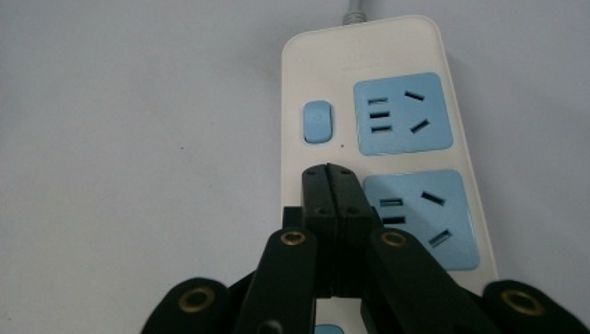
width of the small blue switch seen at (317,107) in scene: 1.1 cm
